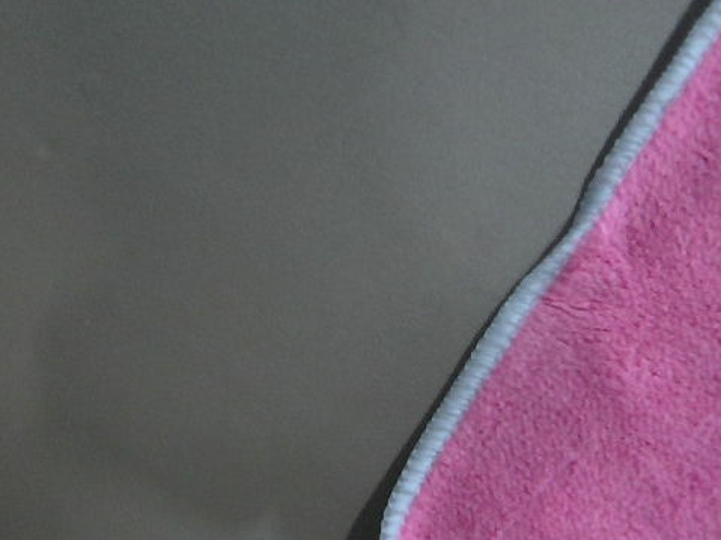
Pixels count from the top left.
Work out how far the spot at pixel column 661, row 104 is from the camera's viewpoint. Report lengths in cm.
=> 17.3 centimeters
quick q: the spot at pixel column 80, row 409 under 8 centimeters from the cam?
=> No
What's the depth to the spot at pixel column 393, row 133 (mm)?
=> 177 millimeters
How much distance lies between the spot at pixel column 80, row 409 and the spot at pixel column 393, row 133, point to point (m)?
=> 0.106 meters
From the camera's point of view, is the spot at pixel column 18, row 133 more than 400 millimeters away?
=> No
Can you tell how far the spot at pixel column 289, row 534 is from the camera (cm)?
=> 17.5 centimeters
